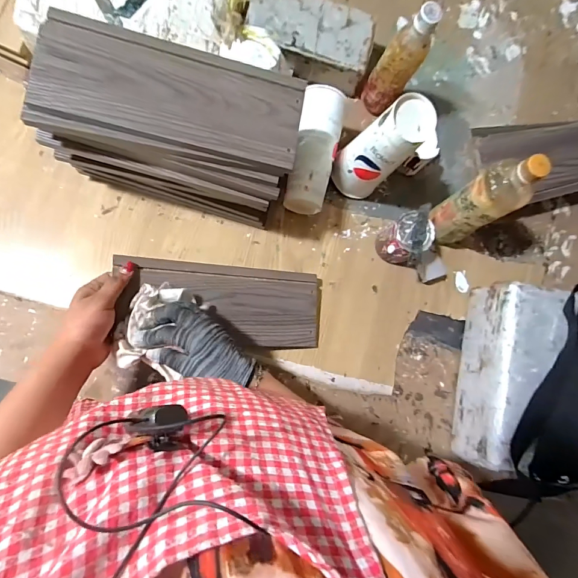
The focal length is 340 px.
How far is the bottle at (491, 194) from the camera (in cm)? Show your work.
Endpoints: (433, 226), (551, 162)
Actual size: about 20.2 cm
Size in the image = sqrt((551 - 433)^2 + (226 - 162)^2) = 134 px
Depth = focal length * actual size / size in the image = 340 * 20.2 / 134 = 51.3 cm
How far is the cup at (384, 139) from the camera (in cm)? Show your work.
Endpoints: (340, 193), (434, 108)
Actual size: about 18.9 cm
Size in the image = sqrt((434 - 340)^2 + (193 - 108)^2) = 127 px
Depth = focal length * actual size / size in the image = 340 * 18.9 / 127 = 50.6 cm
